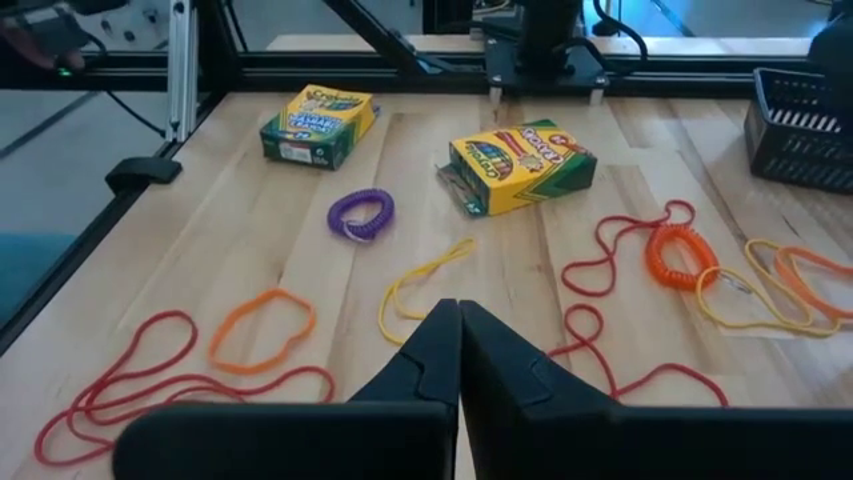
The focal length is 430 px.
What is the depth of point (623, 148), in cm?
39.9
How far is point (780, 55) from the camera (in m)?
0.503
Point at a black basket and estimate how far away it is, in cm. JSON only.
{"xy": [797, 138], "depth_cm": 33.1}
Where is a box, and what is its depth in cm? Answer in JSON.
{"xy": [312, 134], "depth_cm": 38.3}
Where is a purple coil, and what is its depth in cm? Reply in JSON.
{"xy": [360, 232], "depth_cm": 31.7}
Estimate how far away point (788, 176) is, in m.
0.352
